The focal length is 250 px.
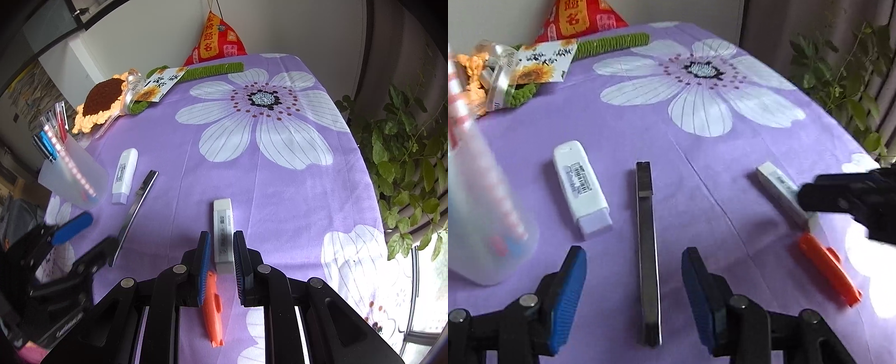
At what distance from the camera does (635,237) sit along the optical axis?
152 millimetres

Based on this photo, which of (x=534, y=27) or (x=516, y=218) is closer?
(x=516, y=218)

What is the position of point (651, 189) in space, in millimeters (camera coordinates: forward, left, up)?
(167, 14, -5)

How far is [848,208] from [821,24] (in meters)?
0.71

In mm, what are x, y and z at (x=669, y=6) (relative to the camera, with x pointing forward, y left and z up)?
(584, -11, 496)

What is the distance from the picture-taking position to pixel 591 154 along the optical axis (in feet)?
0.64

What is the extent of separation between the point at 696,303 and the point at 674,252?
0.06 meters

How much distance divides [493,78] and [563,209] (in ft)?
0.58

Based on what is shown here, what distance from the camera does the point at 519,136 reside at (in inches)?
8.07

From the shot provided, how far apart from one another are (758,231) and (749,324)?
0.10 m

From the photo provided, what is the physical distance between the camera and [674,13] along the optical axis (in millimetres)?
609

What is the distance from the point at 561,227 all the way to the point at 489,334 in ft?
0.33

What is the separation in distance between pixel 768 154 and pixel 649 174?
0.351ft

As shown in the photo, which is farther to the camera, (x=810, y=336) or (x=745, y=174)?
(x=745, y=174)

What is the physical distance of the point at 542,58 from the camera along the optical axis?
0.26 meters

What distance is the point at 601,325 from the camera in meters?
0.12

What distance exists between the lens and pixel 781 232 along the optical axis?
16.0 cm

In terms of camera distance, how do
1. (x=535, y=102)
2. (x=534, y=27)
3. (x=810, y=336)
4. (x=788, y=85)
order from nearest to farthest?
(x=810, y=336) < (x=535, y=102) < (x=788, y=85) < (x=534, y=27)

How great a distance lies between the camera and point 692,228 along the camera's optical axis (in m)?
0.16

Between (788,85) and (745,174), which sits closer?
(745,174)

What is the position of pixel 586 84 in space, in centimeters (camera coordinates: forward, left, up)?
(26.2, 9.6, 11.3)

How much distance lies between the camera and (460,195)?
79mm

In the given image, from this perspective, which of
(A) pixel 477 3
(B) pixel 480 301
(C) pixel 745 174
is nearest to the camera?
(B) pixel 480 301
